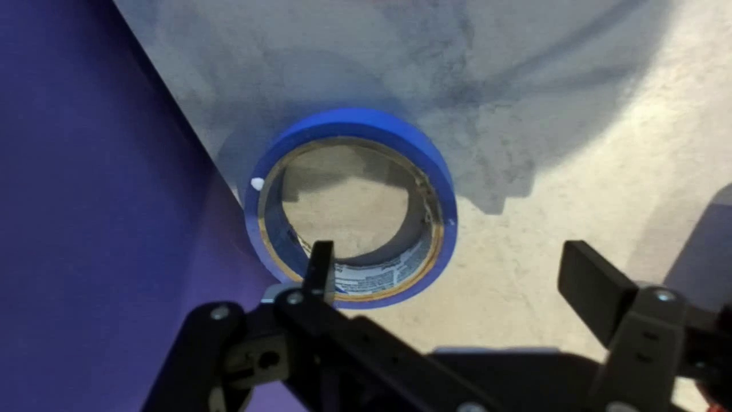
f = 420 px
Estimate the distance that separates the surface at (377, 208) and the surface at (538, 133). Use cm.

About 8.0 cm.

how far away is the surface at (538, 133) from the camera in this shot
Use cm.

About 18.2 cm.

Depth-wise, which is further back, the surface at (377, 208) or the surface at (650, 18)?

The surface at (377, 208).

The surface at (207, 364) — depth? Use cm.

About 8.9 cm.

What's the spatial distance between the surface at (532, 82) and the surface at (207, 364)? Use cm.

About 15.7 cm.

